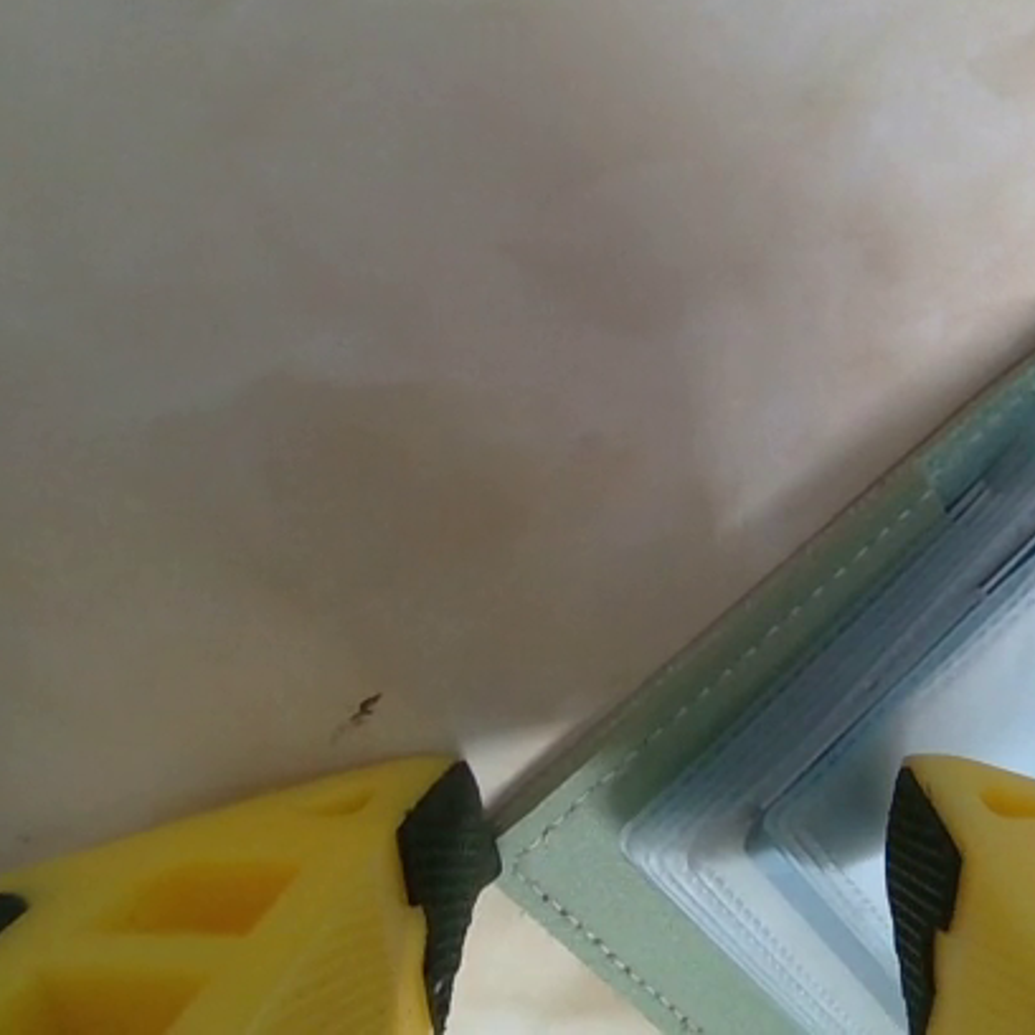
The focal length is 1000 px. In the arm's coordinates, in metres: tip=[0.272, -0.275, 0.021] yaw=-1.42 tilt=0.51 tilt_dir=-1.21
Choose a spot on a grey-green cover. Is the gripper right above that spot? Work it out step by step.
Grey-green cover: pixel (566, 868)
Where the gripper would land: (644, 761)
Error right in the picture ≈ -0.009 m
Error up in the picture ≈ -0.011 m
Picture right, in the arm's axes = (cos(yaw), sin(yaw)) = (cos(-1.42), sin(-1.42)) = (0.150, -0.989)
Picture up, in the arm's axes = (-sin(yaw), cos(yaw)) = (0.989, 0.150)
Move = error right × picture right + error up × picture up = -0.009 × (0.150, -0.989) + (-0.011) × (0.989, 0.150) = (-0.012, 0.007) m
Goal = tip + move = (0.272, -0.275) + (-0.012, 0.007) = (0.260, -0.268) m
Distance to move = √((-0.012)² + 0.007²) = 0.014 m
Lined up (within 0.02 m)? 0.014 < 0.02, so yes
